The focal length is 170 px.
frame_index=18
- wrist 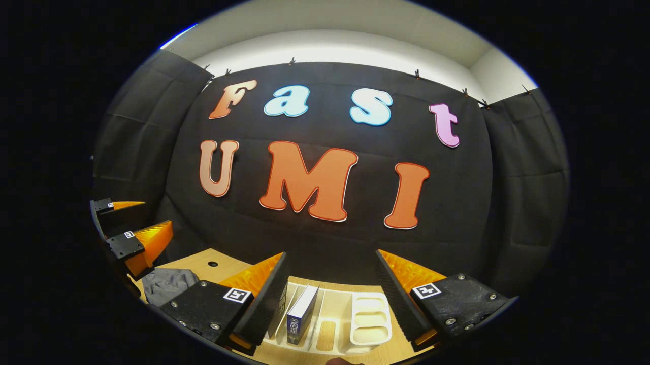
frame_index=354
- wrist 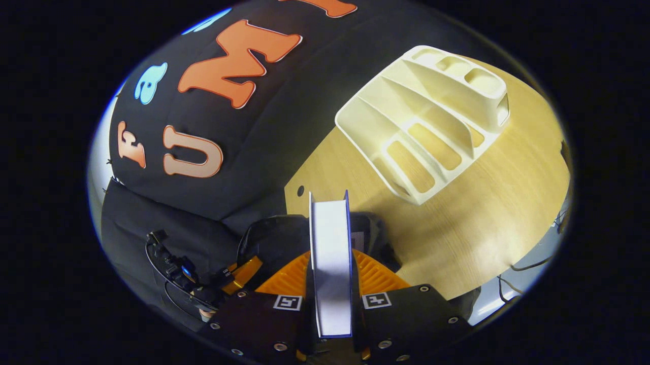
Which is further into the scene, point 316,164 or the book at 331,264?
Point 316,164
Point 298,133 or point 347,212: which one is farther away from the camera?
Point 298,133
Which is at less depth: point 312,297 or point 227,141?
Point 312,297
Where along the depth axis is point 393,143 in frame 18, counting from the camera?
Around 57.7 centimetres
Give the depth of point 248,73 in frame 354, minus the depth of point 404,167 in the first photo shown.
-22.6 centimetres
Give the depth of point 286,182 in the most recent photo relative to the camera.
Around 89.5 centimetres
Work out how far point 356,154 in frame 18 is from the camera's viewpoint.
Around 59.2 centimetres
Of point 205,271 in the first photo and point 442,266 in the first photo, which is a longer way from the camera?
Point 442,266 in the first photo
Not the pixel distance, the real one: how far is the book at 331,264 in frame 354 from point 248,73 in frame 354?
Around 58.4 centimetres
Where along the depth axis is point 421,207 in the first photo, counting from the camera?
Around 57.6 centimetres
